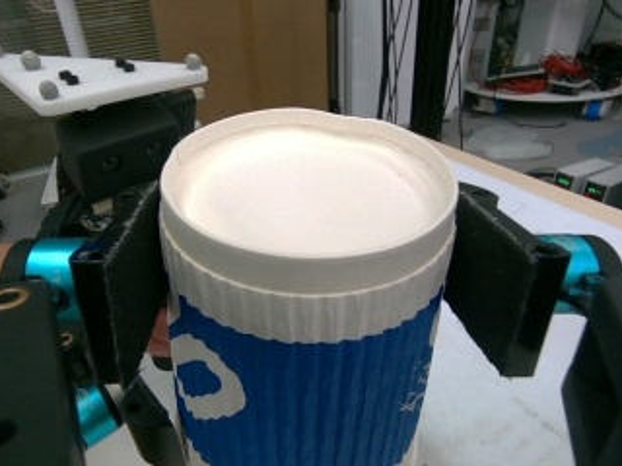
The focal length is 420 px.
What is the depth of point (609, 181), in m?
1.460
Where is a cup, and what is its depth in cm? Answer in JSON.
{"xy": [306, 292], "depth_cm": 6.9}
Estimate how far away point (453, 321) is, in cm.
32.8
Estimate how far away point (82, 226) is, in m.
0.165
